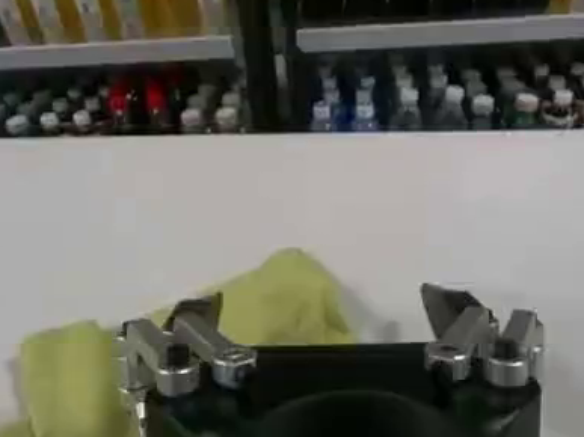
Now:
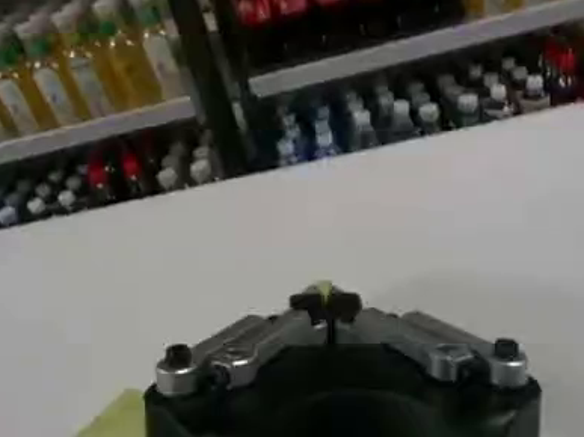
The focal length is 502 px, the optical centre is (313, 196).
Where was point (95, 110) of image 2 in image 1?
[127, 31]
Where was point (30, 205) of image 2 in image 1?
[43, 119]
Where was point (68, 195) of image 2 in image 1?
[84, 115]
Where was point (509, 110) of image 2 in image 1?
[570, 120]
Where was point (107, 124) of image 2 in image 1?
[138, 49]
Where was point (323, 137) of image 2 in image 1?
[363, 109]
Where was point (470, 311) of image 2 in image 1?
[545, 370]
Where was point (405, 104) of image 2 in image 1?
[458, 91]
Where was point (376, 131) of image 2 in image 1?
[422, 114]
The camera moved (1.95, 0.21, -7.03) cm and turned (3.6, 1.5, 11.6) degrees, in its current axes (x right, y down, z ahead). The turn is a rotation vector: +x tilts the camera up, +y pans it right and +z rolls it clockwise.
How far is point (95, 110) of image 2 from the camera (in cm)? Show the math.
Match in image 1: (127, 31)
Lens distortion: small
With the camera's turn undone = (127, 31) rotated by (-3.6, -1.5, -11.6) degrees = (89, 105)
Parallax in x = 89 − 95 = -6 px, too small to triangulate
Estimated depth ≈ 95.9 cm
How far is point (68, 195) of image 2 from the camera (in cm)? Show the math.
Match in image 1: (84, 115)
Lens distortion: small
With the camera's turn undone = (84, 115) rotated by (-3.6, -1.5, -11.6) degrees = (61, 195)
Parallax in x = 61 − 68 = -7 px, too small to triangulate
Estimated depth ≈ 105.1 cm
